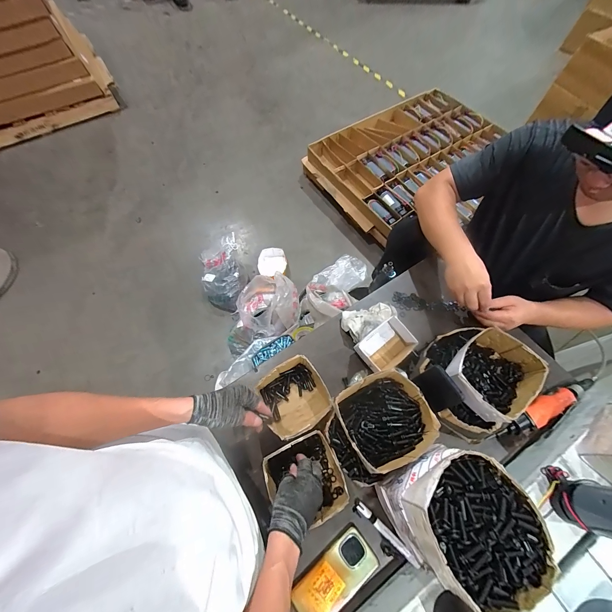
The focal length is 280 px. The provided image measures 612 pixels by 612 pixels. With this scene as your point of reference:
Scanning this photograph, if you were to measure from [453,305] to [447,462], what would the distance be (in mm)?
481

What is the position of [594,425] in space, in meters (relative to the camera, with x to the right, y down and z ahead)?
(0.572, 0.238, 0.548)

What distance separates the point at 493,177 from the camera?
72.5cm

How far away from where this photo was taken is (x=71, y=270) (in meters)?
1.552

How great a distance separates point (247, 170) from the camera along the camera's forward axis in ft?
5.863

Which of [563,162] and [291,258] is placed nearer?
[563,162]

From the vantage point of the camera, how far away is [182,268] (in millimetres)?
1574

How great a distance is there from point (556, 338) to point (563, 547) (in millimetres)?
1190

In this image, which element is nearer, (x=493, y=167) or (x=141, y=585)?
(x=141, y=585)

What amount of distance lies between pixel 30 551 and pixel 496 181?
1.008 meters

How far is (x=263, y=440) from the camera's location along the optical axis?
0.616 metres

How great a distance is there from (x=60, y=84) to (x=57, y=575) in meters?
2.515

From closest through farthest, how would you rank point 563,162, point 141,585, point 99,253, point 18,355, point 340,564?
point 141,585
point 340,564
point 563,162
point 18,355
point 99,253

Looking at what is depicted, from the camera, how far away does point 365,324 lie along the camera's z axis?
0.711 metres

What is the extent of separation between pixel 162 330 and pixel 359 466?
130.9cm

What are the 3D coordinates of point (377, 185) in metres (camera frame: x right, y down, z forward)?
(0.426, -0.722, 1.655)

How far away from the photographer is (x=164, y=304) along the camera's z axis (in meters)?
1.523

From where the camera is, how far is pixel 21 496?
211 millimetres

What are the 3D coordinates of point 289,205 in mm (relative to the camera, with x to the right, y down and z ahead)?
(-106, -661, 1815)

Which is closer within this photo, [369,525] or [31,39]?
[369,525]

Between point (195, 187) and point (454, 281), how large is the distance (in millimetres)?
1733

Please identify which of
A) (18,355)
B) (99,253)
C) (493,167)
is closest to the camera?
(493,167)

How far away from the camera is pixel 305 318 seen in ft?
4.456
